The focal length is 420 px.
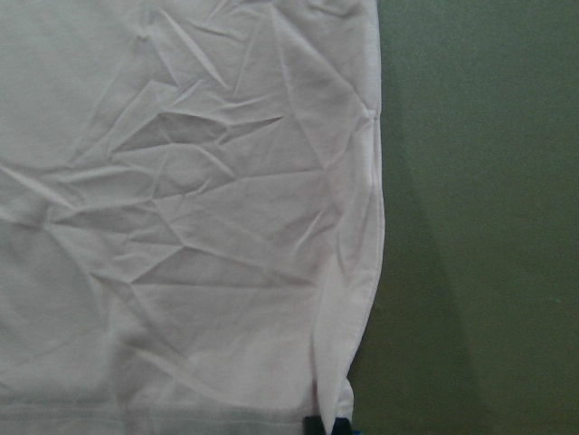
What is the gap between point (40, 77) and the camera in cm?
22.0

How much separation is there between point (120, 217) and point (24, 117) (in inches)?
3.04

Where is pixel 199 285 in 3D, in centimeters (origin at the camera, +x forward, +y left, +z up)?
(20.1, 4.4, -3.3)

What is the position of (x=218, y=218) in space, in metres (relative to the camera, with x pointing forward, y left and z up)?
(0.202, 0.035, -0.001)

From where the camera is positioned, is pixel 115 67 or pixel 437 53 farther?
pixel 115 67

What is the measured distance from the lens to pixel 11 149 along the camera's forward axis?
0.22 meters

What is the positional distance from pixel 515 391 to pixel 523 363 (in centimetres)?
1.2

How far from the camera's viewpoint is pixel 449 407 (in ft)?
0.60

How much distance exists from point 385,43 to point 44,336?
0.723 feet

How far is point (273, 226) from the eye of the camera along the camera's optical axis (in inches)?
7.78

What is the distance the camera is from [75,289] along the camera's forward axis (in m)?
0.21

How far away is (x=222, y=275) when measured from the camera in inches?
7.87

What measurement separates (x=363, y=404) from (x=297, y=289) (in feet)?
0.19

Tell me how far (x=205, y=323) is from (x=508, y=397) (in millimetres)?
138

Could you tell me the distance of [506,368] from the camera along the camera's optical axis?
7.07 inches

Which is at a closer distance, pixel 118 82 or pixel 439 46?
pixel 439 46

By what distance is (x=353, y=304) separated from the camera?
184mm

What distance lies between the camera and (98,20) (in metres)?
0.22

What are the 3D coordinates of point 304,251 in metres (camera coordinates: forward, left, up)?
(0.195, -0.006, -0.016)

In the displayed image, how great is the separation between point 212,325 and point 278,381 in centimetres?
4.0

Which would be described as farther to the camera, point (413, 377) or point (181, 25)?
point (181, 25)
